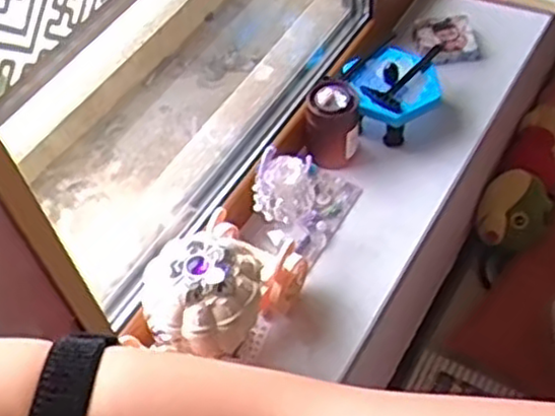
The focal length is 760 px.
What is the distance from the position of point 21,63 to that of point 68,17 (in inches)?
7.06

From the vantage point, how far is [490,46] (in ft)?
3.809

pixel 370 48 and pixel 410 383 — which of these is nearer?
pixel 370 48

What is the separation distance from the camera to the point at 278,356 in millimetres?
859

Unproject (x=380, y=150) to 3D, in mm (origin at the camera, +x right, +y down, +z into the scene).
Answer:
(139, -77, 1024)

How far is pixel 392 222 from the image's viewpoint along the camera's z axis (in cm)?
105.7

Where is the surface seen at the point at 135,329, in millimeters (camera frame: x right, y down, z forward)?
(-147, 126, 783)

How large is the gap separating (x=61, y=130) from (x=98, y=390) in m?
1.732

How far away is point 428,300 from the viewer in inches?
62.69

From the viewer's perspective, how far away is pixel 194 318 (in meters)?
0.715

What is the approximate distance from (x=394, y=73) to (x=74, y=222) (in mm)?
459

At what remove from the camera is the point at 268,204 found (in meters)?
0.865

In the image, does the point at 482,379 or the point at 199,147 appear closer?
the point at 199,147

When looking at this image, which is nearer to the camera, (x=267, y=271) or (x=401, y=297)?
(x=267, y=271)

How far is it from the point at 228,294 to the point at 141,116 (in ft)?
4.455

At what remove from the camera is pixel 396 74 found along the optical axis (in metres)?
0.990

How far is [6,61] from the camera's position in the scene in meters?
1.782

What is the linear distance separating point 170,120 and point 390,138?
1203mm

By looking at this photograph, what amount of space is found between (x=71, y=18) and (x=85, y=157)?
1.171ft

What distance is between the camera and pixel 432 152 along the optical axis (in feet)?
3.337

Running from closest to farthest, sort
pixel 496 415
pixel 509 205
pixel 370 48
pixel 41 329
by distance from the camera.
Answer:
pixel 496 415, pixel 41 329, pixel 370 48, pixel 509 205

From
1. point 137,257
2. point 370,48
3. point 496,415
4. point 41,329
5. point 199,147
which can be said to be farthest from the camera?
point 370,48

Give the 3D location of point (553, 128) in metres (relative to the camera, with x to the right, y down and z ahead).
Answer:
(0.541, -0.156, 1.501)
